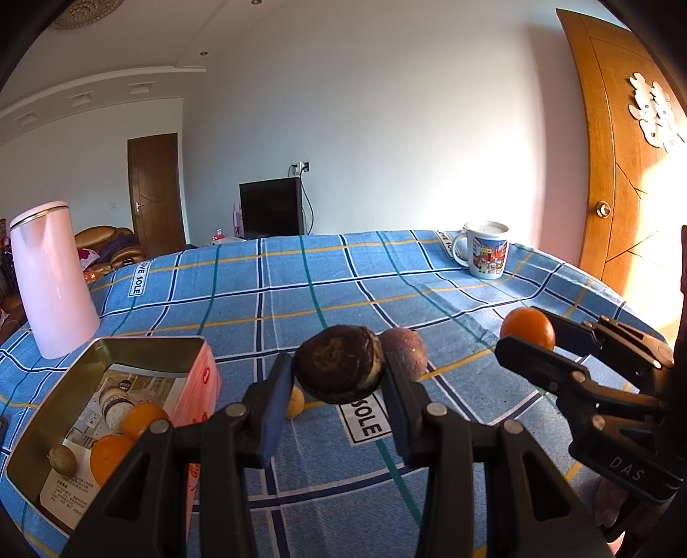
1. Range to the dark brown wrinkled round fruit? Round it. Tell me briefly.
It's roughly 0.11 metres from the lens.
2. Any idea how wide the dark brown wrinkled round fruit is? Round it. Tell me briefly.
0.04 metres wide.
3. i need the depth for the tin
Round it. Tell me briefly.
Roughly 0.17 metres.
